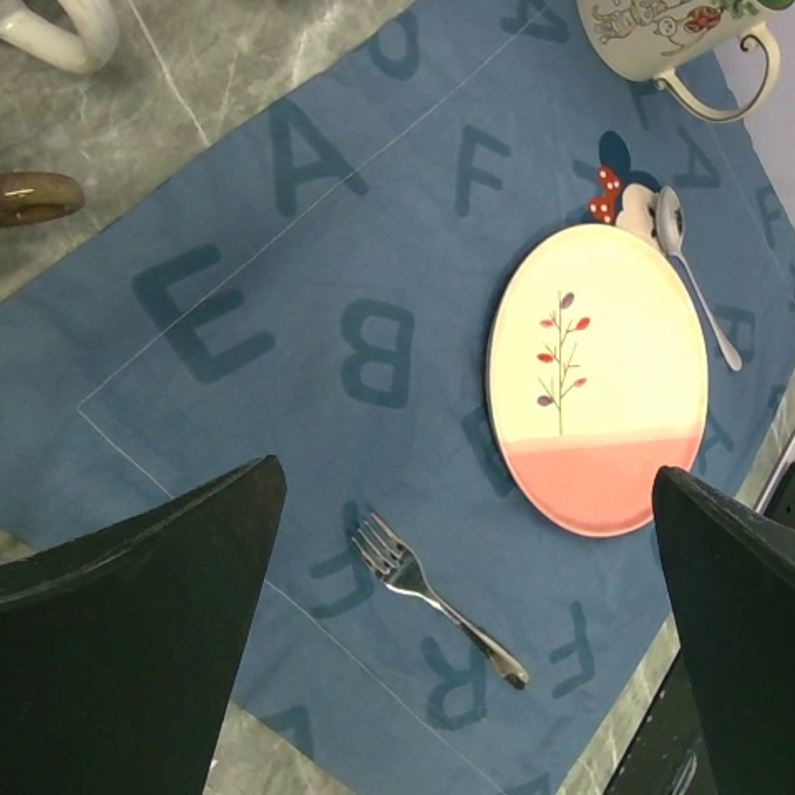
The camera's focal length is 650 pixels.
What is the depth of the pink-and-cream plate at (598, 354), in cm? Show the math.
True size ≈ 20.8 cm
Opposite edges: (597, 226), (597, 536)
Size in the image = 536 − 226 = 310 px
Distance = focal length × true size / size in the image = 650 × 20.8 / 310 = 43.6 cm
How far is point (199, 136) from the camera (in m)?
0.302
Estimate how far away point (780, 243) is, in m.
0.594
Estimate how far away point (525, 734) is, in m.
0.406
